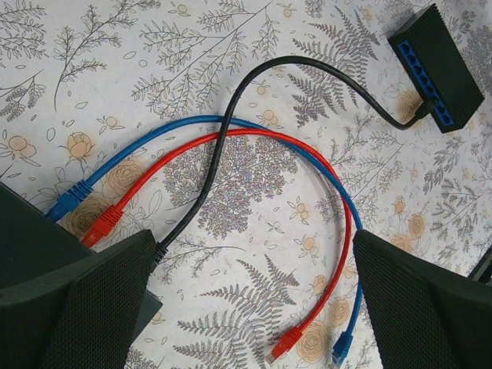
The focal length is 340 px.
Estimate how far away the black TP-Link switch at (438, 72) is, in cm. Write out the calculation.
Physical size: about 14.3 cm
Endpoints: (410, 19), (465, 124)
Apparent size = sqrt((465 - 410)^2 + (124 - 19)^2) = 119 px
Depth = focal length * physical size / apparent size = 340 * 14.3 / 119 = 40.9 cm
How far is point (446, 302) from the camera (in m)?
0.08
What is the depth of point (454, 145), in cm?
44.4
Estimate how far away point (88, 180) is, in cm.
24.0
